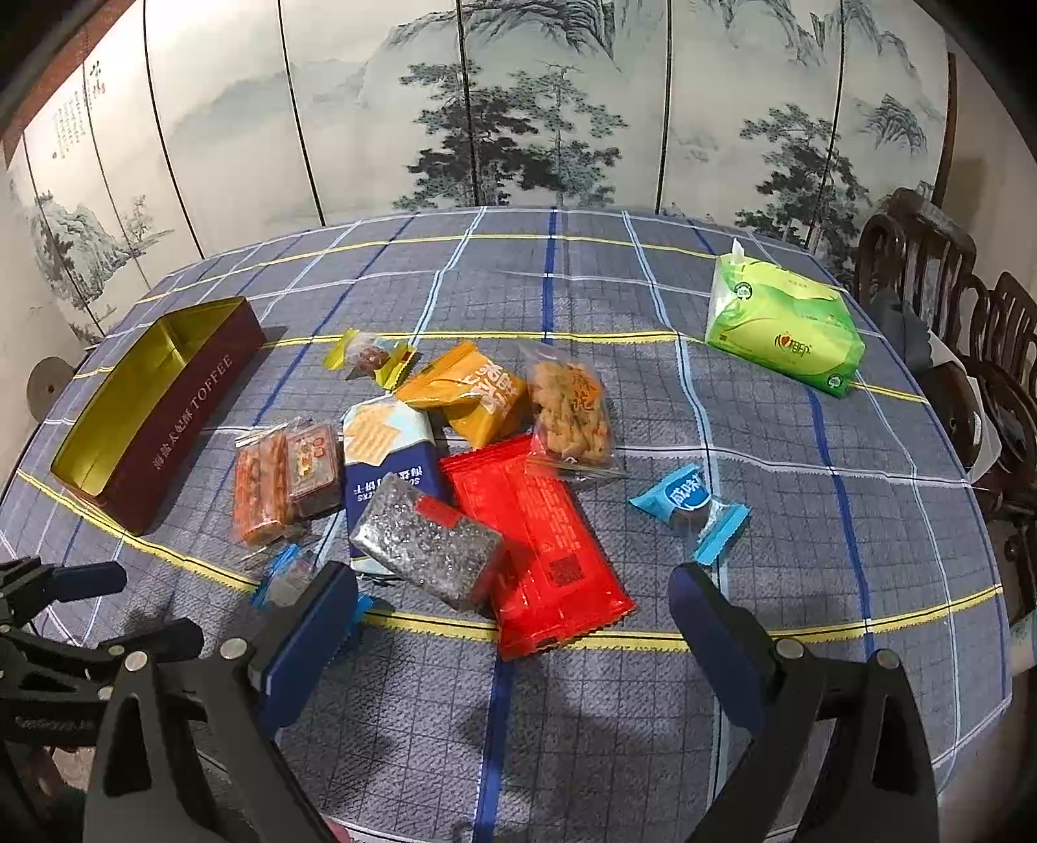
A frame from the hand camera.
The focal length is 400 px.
Which way should a virtual pan shift the view, right or left, so that the small blue snack packet seen at (682, 502) drifts toward the edge? Answer: left
If this photo were turned upside down, would the small yellow packet seen at (477, 393) show up to the right or left of the small blue snack packet seen at (682, 502)? Answer: right
After a quarter turn clockwise of the image, which of the red pack seen at (556, 589) or the small yellow packet seen at (477, 393) lies closer to the right edge? Answer: the small yellow packet
